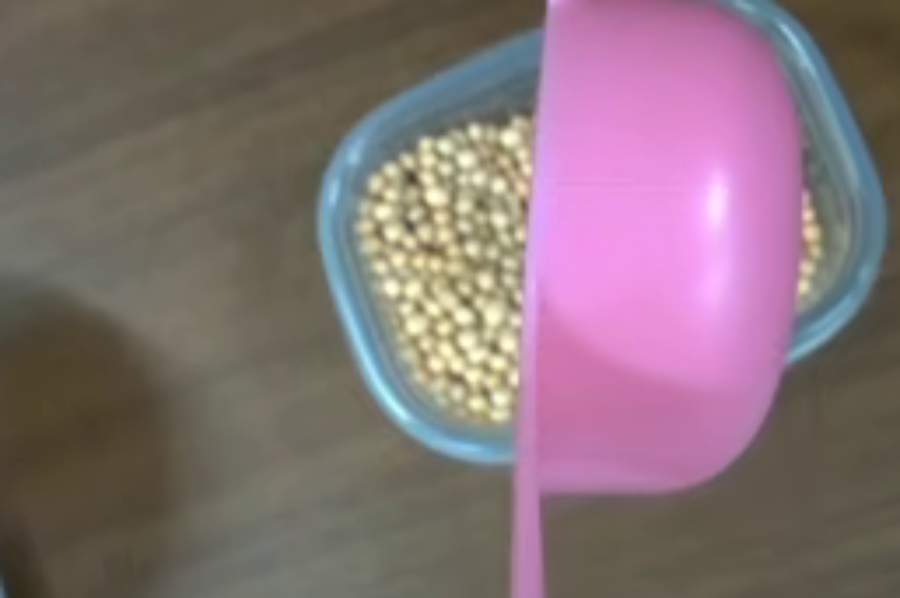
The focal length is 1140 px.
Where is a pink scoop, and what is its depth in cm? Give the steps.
Pixel: (667, 169)
Edges: (521, 404), (762, 419)
Apparent span = √((762 - 521)² + (419 - 404)²) = 241 px
Real span ≈ 3.0 cm
Distance from the camera = focal length · real span / apparent span = 1140 · 3.0 / 241 = 14.2 cm
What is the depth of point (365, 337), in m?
0.334
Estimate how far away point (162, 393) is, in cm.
41.2
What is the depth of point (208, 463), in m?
0.407
